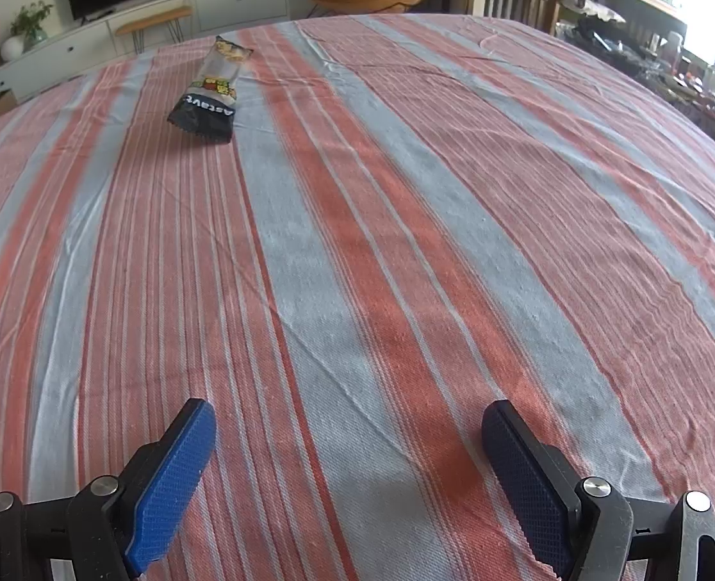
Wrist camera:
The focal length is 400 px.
Q: Point to a packet. Don't guess: give 'absent' if it isn't shown.
A: 211,94
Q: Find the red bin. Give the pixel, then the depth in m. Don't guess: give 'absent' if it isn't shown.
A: absent
Q: the depth at pixel 549,507? Measure in m.
A: 0.068 meters
